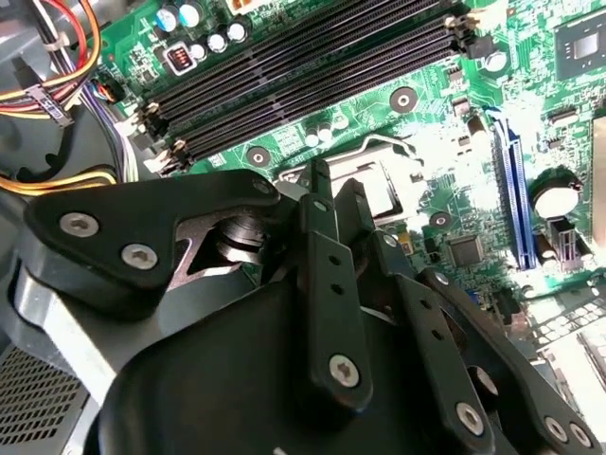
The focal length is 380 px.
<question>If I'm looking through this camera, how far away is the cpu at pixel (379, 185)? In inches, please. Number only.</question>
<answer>7.5</answer>
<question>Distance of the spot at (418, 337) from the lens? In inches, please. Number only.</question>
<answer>3.3</answer>
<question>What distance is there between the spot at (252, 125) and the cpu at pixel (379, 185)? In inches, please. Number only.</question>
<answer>2.7</answer>
